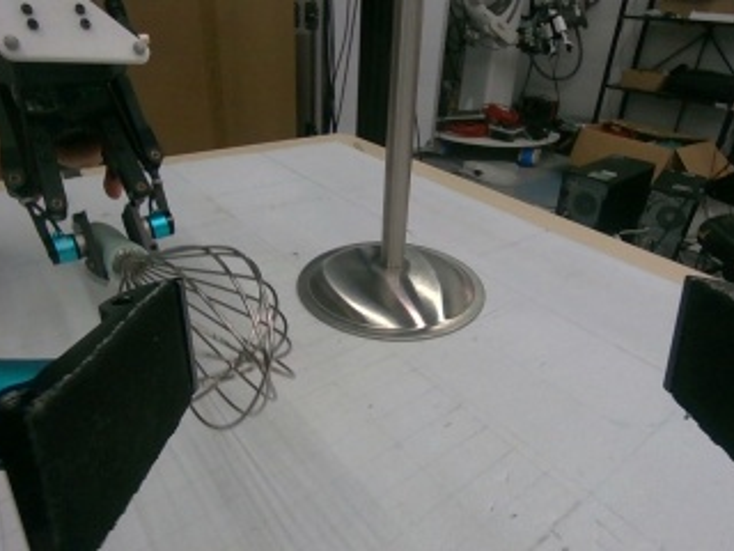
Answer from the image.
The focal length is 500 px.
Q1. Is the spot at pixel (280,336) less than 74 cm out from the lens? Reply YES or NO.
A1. YES

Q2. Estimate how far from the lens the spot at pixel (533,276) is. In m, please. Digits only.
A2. 0.420

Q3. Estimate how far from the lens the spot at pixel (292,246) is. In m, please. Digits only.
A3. 0.455

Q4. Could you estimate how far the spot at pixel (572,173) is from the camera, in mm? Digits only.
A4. 1667

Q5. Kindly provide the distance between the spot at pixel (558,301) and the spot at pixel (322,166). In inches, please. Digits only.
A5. 15.1

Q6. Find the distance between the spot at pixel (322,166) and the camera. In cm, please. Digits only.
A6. 66.1

